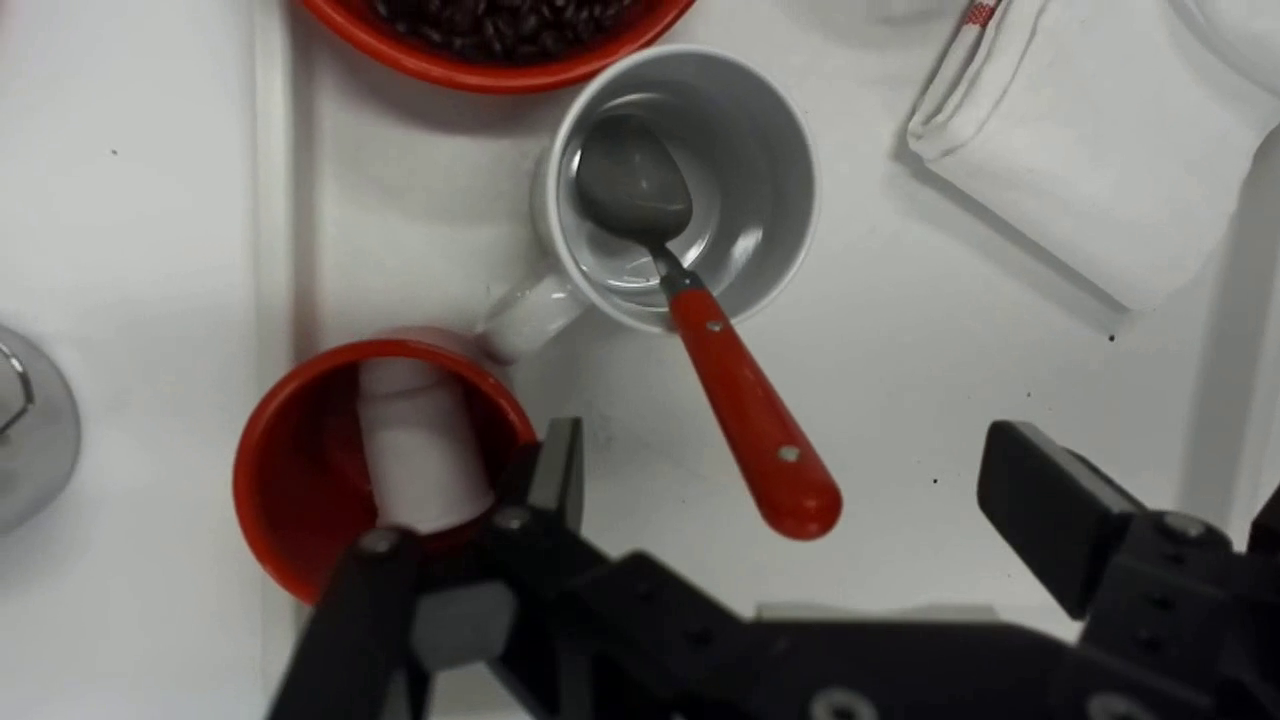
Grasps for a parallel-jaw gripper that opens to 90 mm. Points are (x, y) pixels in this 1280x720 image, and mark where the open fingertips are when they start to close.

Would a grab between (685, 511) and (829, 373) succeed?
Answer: Yes

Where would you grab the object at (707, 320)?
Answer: [[644, 465], [863, 410]]

